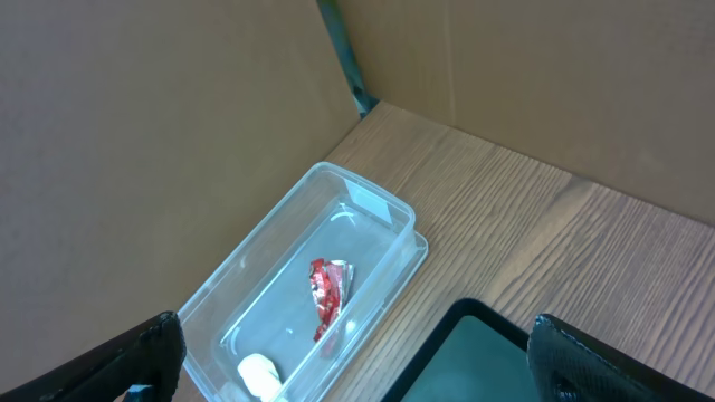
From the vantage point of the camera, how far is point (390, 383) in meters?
0.449

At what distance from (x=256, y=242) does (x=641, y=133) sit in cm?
50.4

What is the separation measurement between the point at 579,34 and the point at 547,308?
31.5cm

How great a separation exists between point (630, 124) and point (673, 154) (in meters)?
0.056

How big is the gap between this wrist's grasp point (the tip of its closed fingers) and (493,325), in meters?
0.407

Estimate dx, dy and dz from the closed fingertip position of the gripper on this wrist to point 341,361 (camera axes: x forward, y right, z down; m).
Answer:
(0.382, -0.017, 0.179)

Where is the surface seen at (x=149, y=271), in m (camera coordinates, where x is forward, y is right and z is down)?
(0.527, -0.300, 0.106)

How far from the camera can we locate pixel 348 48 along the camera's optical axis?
0.676 m

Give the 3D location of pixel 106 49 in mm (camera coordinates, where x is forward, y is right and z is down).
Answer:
(376, -259, -157)

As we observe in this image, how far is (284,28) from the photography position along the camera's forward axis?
0.523 m

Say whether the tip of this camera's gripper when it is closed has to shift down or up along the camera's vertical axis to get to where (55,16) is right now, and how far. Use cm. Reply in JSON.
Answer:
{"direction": "up", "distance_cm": 20.6}

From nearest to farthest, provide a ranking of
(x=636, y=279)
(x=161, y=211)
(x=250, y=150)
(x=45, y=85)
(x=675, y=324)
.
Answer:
(x=45, y=85) < (x=675, y=324) < (x=636, y=279) < (x=161, y=211) < (x=250, y=150)

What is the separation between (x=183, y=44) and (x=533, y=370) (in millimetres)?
479

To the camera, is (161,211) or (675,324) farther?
(161,211)

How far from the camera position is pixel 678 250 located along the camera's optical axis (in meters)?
0.434

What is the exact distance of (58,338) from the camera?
0.470 meters

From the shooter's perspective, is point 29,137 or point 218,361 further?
point 218,361

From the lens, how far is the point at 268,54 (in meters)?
0.522

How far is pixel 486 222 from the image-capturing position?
1.734 feet

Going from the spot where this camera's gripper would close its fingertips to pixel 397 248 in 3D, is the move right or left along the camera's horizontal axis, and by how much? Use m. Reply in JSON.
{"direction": "right", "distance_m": 0.054}

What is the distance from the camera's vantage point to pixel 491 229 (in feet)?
1.710

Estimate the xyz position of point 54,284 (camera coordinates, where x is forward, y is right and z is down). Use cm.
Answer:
(43.7, -36.5, 10.3)

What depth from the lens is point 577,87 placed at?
16.57 inches

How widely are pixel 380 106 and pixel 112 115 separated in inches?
18.68

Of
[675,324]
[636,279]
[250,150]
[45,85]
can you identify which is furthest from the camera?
[250,150]

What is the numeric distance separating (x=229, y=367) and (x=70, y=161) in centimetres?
33.6

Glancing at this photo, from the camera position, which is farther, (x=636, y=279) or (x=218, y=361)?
(x=218, y=361)
